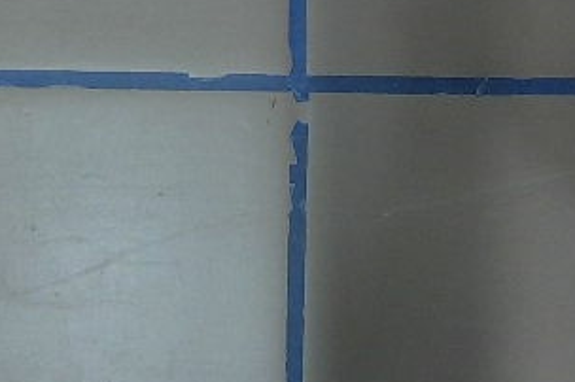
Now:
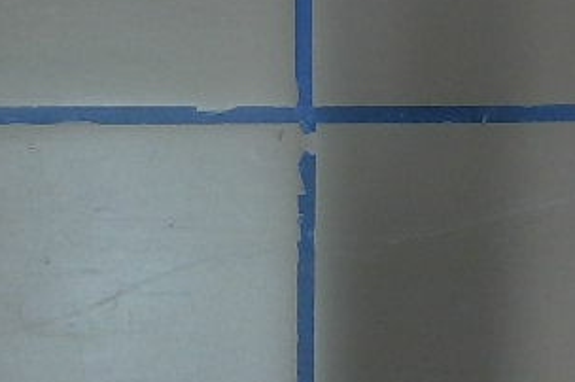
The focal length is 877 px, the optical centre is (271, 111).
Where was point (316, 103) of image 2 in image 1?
[309, 71]
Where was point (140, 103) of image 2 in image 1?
[131, 68]
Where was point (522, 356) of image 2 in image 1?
[514, 332]
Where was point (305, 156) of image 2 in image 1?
[297, 125]
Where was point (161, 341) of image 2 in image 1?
[147, 311]
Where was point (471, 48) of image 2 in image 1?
[466, 18]
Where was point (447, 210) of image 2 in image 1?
[439, 182]
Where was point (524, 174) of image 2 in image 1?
[518, 147]
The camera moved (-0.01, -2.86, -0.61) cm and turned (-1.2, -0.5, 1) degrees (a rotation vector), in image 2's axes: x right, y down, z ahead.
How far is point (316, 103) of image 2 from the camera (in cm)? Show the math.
In image 1: (309, 71)
Lens distortion: small
With the camera's turn undone = (309, 71) rotated by (1.2, 0.5, -1) degrees = (316, 52)
Shift in y = 52 − 103 = -51 px
Pixels from centre = 52 − 111 = -59 px
Depth = (focal length × move down − pixels from centre × move ahead) / shift = (877 × (-2.86) − (-59) × (-0.61)) / (-51) = (-2508.22 − 35.99) / (-51) = -2544.21 / (-51) = 49.9 cm
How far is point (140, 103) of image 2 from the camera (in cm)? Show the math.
In image 1: (131, 68)
Lens distortion: small
With the camera's turn undone = (131, 68) rotated by (1.2, 0.5, -1) degrees = (138, 52)
Shift in y = 52 − 103 = -51 px
Pixels from centre = 52 − 111 = -59 px
Depth = (focal length × move down − pixels from centre × move ahead) / shift = (877 × (-2.86) − (-59) × (-0.61)) / (-51) = (-2508.22 − 35.99) / (-51) = -2544.21 / (-51) = 49.9 cm
